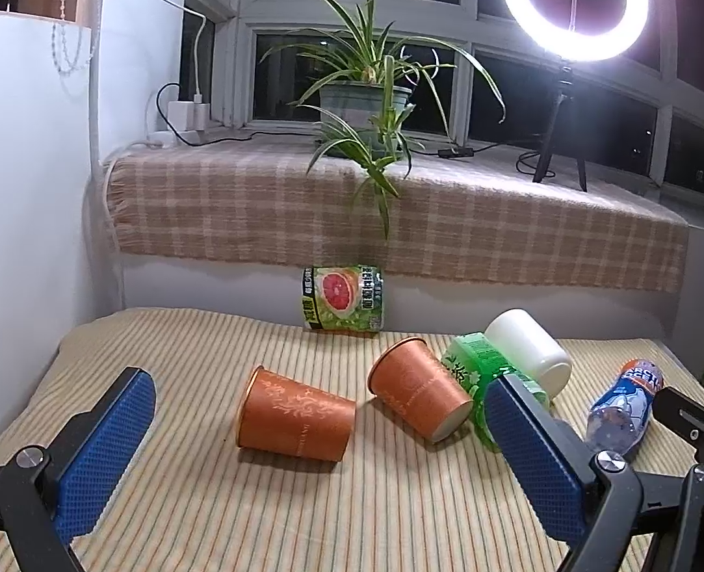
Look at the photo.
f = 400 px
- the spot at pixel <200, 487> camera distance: 0.262 m.
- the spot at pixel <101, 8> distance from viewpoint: 0.362 m.
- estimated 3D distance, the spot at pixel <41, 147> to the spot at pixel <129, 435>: 0.440 m.
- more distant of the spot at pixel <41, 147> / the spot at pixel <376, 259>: The spot at pixel <376, 259>.
